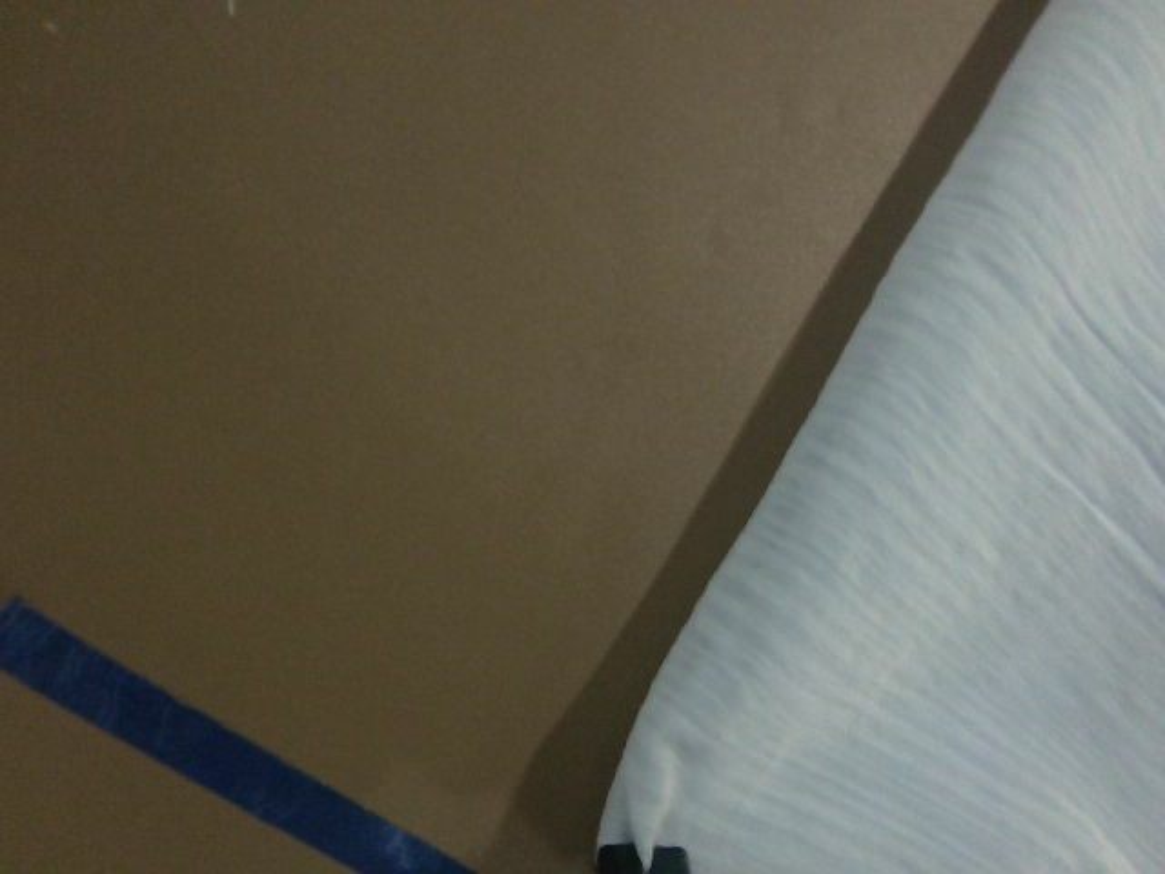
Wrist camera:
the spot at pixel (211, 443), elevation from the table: 0.0 centimeters
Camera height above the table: 15.2 centimeters
